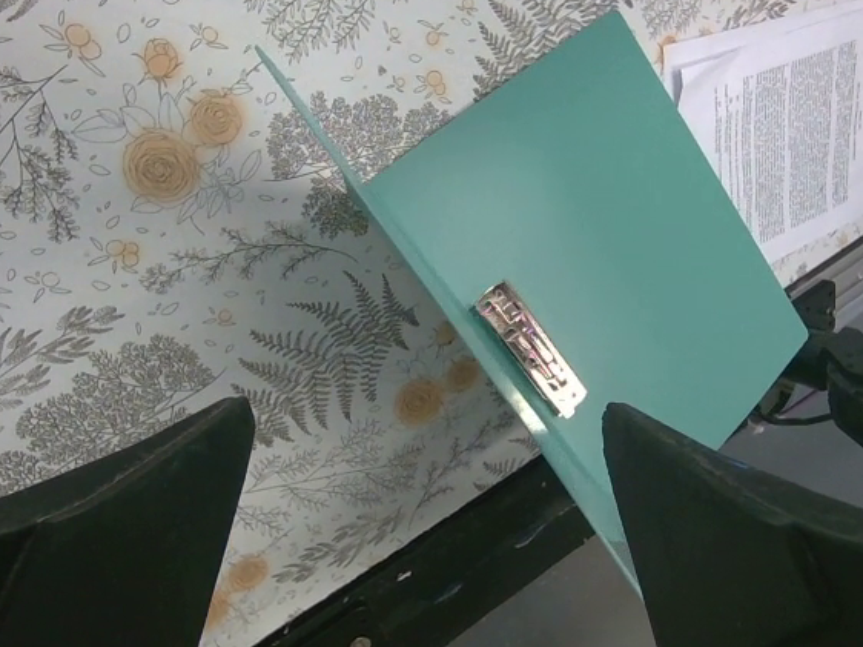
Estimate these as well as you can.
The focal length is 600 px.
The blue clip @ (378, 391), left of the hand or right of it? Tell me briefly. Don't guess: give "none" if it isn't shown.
none
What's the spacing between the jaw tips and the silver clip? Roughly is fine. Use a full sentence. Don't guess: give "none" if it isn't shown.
Measured at the fingertips, my distance to the silver clip is 256mm.
